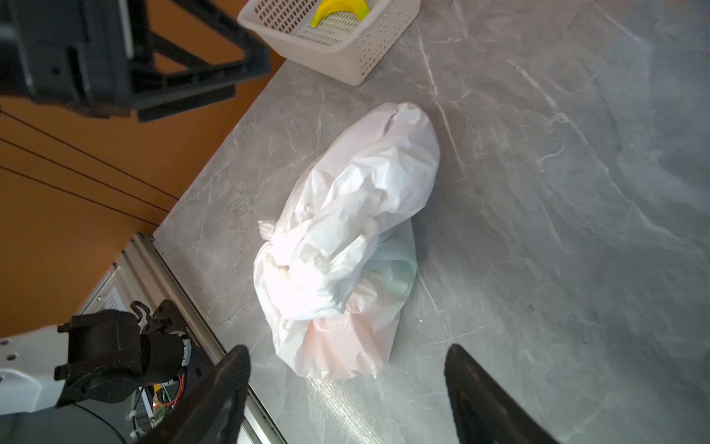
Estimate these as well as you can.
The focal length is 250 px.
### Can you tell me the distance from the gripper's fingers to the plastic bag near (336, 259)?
approx. 7.3cm

